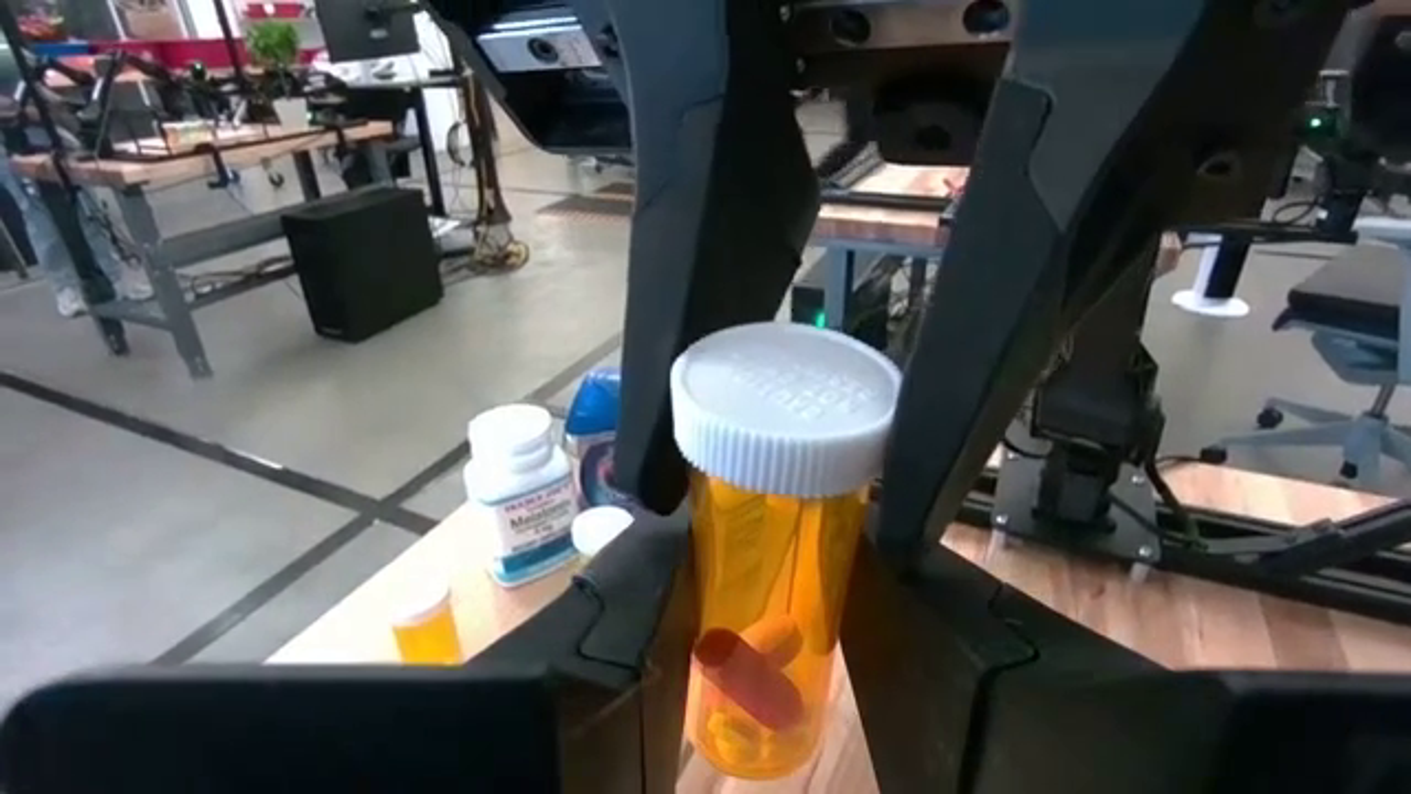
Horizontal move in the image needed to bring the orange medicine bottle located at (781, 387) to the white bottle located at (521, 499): left.
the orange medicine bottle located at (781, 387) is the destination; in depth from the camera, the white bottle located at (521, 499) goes closer
